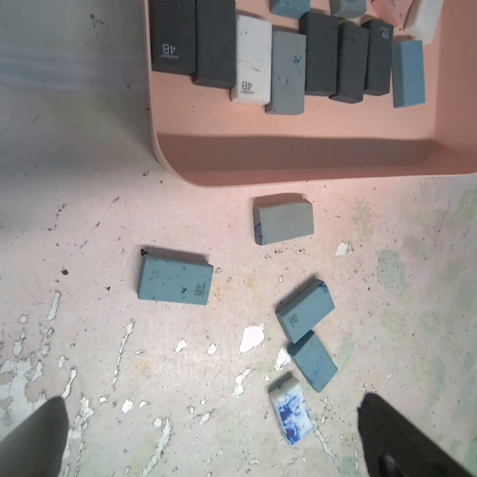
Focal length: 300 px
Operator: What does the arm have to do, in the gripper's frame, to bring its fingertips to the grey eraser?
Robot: Seen from the gripper's frame, the fingertips reach the grey eraser by moving 51 mm to the right, 1 mm up and 126 mm forward.
